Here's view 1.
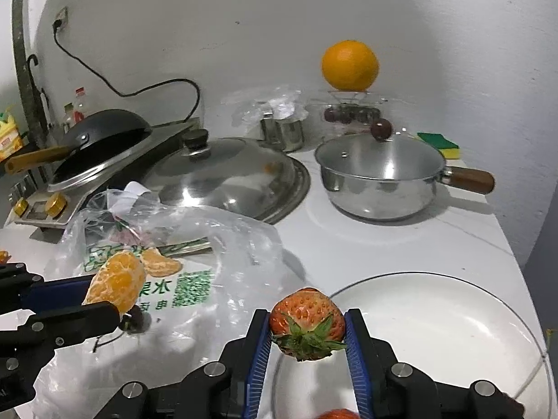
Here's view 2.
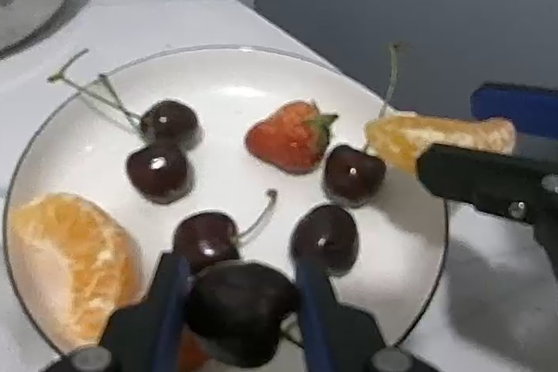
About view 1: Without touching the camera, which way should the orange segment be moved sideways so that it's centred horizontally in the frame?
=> Right
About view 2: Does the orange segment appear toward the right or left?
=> Right
